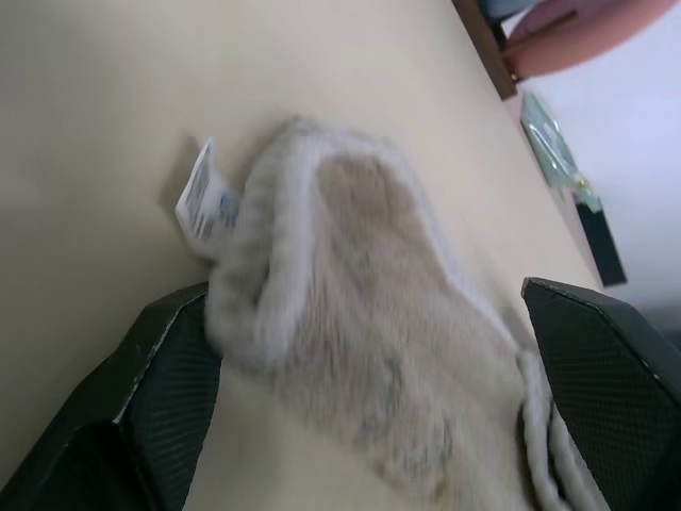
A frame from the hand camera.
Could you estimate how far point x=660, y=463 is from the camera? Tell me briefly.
The depth is 5.8 centimeters.
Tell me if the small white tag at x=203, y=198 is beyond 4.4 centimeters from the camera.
yes
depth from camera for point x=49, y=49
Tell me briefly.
About 8.0 centimeters.
